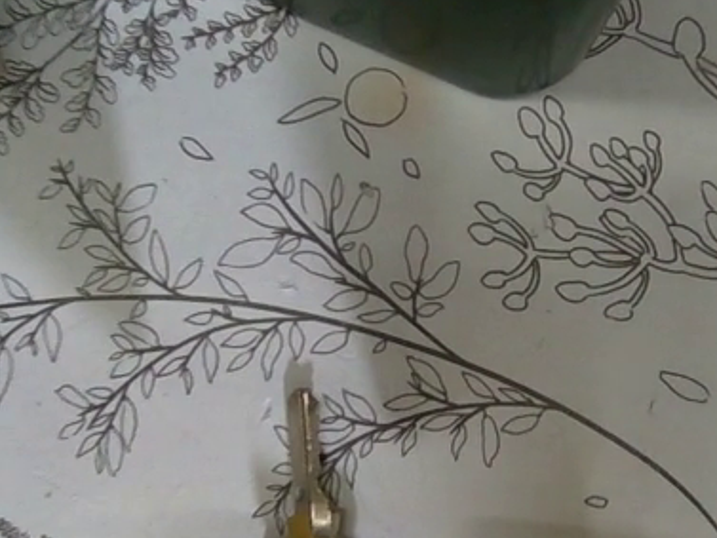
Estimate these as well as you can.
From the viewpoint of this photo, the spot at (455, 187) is 10.8 centimetres away.
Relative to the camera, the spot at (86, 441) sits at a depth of 10.9 centimetres.
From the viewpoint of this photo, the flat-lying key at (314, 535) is 10.4 centimetres away.
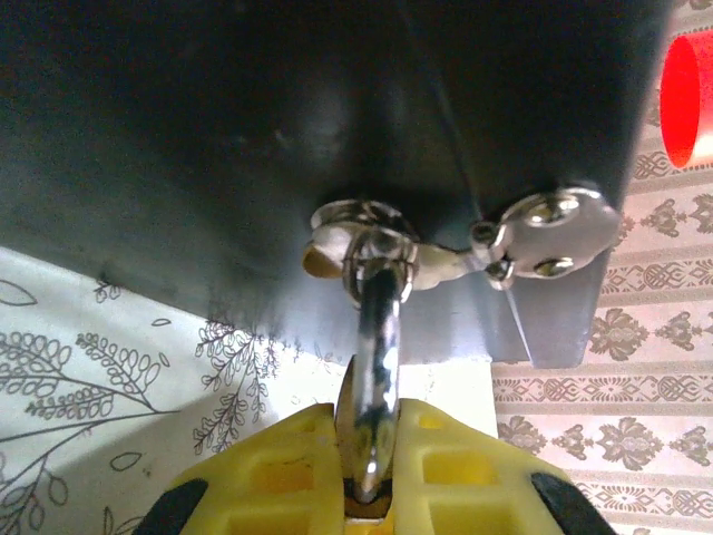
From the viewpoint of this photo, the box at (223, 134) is 4.7 centimetres away.
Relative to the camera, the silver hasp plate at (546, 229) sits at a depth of 5.6 centimetres.
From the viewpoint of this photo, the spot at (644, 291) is 54.7 centimetres away.
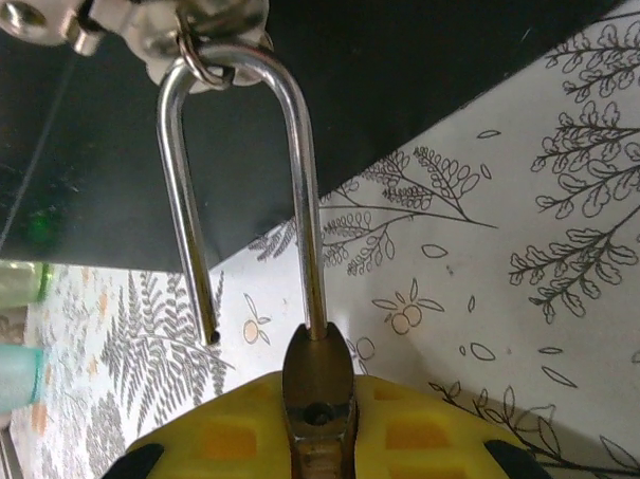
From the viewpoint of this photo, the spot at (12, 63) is 6.1 centimetres away.
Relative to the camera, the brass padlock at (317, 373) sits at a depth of 7.8 centimetres.
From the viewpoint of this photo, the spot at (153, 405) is 19.5 centimetres away.
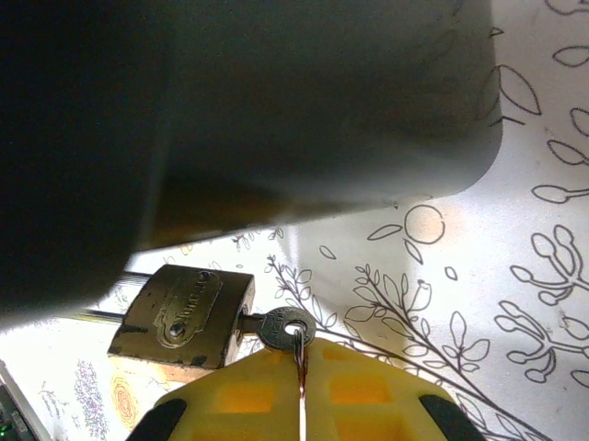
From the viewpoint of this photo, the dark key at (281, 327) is 8.6 centimetres away.
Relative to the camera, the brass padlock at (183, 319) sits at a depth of 8.2 centimetres.
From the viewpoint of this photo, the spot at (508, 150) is 6.7 centimetres away.
